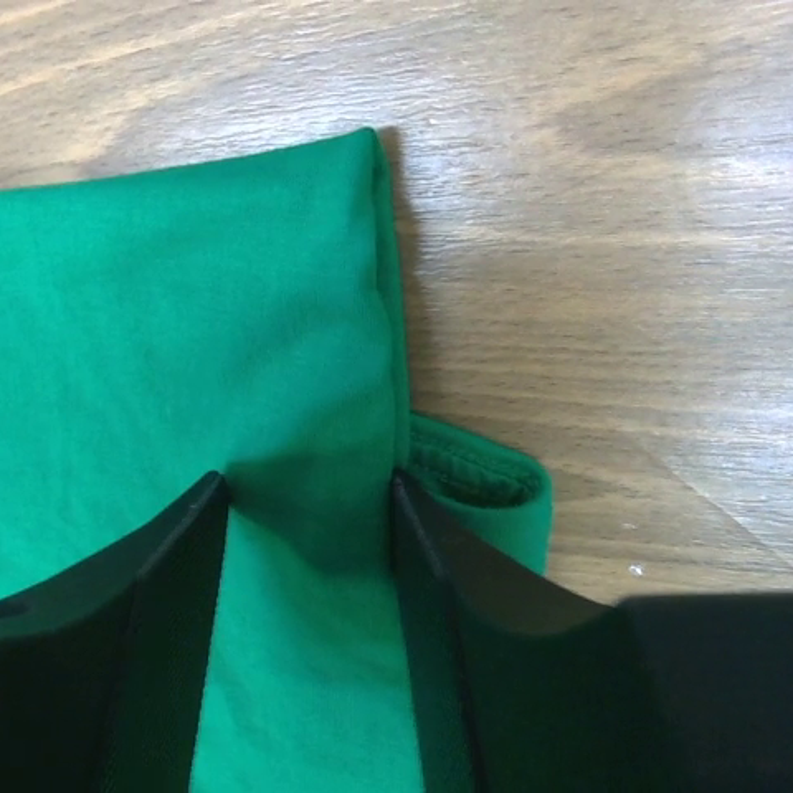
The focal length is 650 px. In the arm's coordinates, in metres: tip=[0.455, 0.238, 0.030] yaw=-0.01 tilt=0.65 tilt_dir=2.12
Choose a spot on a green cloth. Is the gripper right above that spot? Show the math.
Green cloth: at (32, 362)
Where the gripper would land: (305, 485)
Error right in the picture ≈ -0.075 m
Error up in the picture ≈ 0.023 m
Picture right, in the arm's axes = (cos(yaw), sin(yaw)) = (cos(-0.01), sin(-0.01)) = (1.000, -0.010)
Picture up, in the arm's axes = (-sin(yaw), cos(yaw)) = (0.010, 1.000)
Move = error right × picture right + error up × picture up = -0.075 × (1.000, -0.010) + 0.023 × (0.010, 1.000) = (-0.075, 0.024) m
Target = tip + move = (0.455, 0.238) + (-0.075, 0.024) = (0.380, 0.262) m
Length of the move = √((-0.075)² + 0.024²) = 0.079 m
Lined up (within 0.02 m)? 0.079 ≥ 0.02, so no
